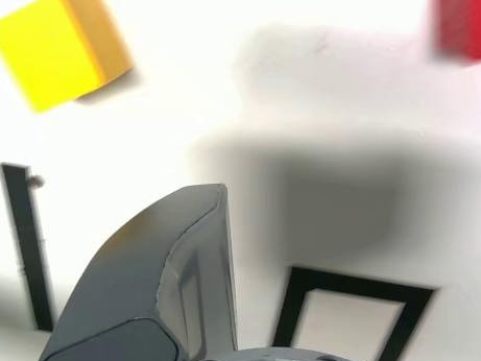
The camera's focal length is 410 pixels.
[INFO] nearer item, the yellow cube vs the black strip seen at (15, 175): the yellow cube
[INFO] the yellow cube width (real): 5 centimetres
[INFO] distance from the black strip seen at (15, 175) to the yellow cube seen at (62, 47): 12 centimetres
